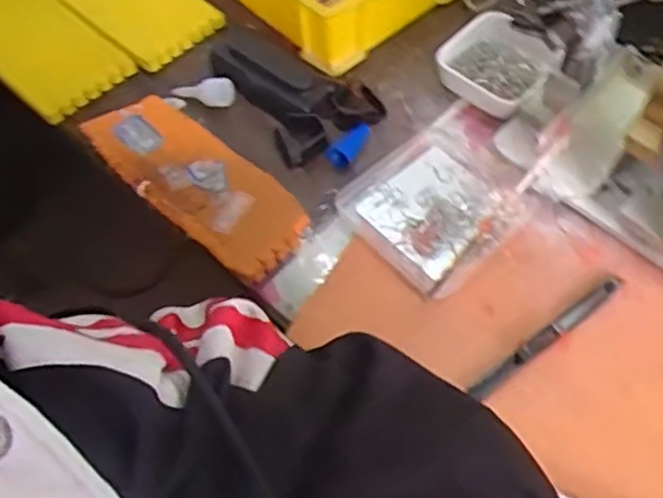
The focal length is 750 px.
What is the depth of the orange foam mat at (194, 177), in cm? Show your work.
Edge pixels: (108, 112), (286, 258)
True size ≈ 16.8 cm
Size in the image = √((286 − 108)² + (258 − 112)²) = 230 px
Distance = focal length × true size / size in the image = 750 × 16.8 / 230 = 54.8 cm
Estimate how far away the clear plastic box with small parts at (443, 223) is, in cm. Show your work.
Edge pixels: (383, 158), (483, 259)
True size ≈ 10.1 cm
Size in the image = √((483 − 383)² + (259 − 158)²) = 142 px
Distance = focal length × true size / size in the image = 750 × 10.1 / 142 = 53.3 cm
